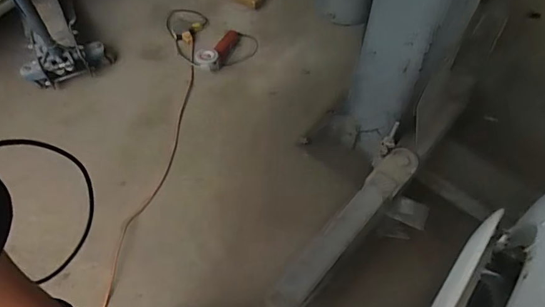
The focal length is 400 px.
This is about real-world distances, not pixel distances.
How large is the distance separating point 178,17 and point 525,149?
155.4 centimetres

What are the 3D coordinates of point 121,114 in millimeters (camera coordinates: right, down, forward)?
(-581, -149, 1559)

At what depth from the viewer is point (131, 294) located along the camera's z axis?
1.25 metres

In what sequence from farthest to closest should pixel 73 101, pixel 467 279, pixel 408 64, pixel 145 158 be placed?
pixel 73 101
pixel 145 158
pixel 408 64
pixel 467 279

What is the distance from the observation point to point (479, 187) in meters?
1.40

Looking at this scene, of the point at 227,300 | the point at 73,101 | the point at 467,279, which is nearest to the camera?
the point at 467,279

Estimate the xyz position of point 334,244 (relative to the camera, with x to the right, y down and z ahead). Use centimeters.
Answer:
(17.6, 26.0, 115.2)

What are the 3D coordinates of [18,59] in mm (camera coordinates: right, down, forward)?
(-972, -361, 1547)

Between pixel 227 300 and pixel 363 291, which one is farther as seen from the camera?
pixel 227 300

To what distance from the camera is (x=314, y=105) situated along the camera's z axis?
1548mm

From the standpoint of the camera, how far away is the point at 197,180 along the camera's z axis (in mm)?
1545

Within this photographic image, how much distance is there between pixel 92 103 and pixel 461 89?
138.0 cm

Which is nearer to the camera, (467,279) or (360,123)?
(467,279)

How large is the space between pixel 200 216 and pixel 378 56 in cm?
81.6

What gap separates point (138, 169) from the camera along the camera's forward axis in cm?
142.8

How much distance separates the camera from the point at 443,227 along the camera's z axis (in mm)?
1341

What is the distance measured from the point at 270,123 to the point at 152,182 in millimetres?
509

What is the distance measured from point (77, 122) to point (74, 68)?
0.23 m

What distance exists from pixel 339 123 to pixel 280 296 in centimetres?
61.7

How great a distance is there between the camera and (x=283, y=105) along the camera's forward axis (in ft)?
5.30

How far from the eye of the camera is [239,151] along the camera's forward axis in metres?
1.61

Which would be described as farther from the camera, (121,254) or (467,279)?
(121,254)

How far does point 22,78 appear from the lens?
5.287 ft
